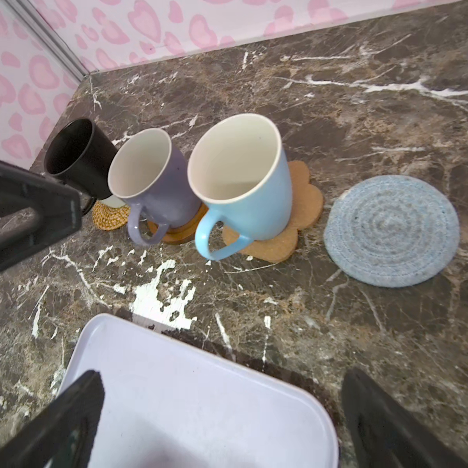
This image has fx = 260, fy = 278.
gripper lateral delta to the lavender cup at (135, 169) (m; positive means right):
-0.10
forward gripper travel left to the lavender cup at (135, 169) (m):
0.27
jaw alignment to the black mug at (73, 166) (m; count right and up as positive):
-0.18, 0.01
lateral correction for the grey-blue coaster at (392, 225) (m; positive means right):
0.16
